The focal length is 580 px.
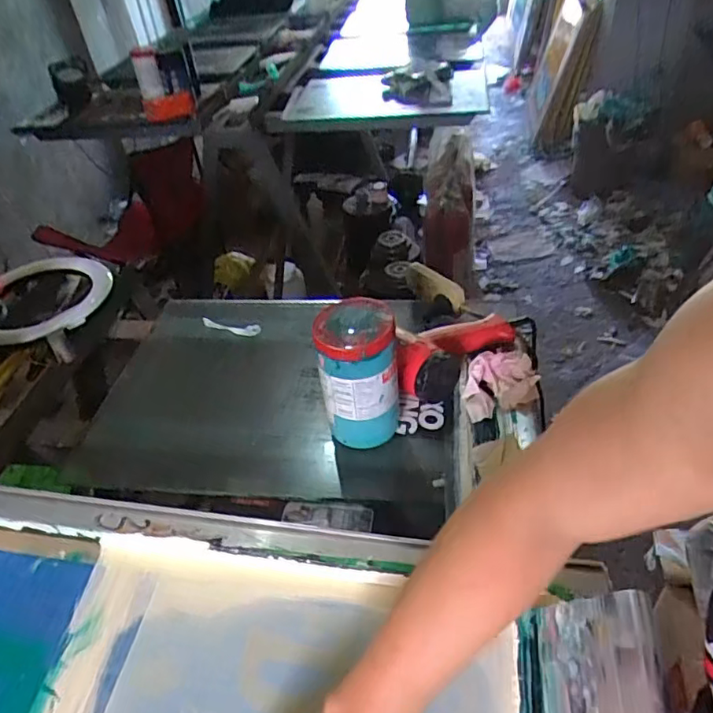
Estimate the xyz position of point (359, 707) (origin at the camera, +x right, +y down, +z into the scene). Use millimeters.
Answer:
(2, 263, 428)

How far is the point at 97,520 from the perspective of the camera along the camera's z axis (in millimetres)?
607

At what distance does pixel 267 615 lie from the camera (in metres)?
0.550

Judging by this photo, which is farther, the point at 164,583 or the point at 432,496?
the point at 432,496

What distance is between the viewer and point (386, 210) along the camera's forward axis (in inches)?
103.84

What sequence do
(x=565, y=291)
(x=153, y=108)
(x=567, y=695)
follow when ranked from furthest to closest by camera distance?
(x=565, y=291), (x=153, y=108), (x=567, y=695)

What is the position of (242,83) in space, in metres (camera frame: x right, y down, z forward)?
(-0.377, -0.903, 1.930)

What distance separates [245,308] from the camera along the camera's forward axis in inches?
39.29

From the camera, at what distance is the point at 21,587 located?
57.9cm

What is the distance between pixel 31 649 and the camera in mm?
533

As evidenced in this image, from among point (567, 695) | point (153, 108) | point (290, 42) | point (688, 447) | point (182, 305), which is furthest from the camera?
point (290, 42)

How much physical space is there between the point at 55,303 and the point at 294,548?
776 mm

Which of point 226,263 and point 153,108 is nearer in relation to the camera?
point 153,108

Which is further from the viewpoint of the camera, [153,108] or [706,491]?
[153,108]

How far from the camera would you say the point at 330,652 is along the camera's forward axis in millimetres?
524

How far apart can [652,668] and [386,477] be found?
1.172ft

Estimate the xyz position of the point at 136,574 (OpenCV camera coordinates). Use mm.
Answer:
(-222, 220, 579)

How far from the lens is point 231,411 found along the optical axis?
0.824 meters

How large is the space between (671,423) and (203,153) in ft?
6.836

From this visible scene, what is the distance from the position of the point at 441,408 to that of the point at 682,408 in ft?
1.634

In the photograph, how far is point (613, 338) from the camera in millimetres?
2372

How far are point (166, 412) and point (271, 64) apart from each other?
1.563 m

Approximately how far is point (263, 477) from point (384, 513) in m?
0.199
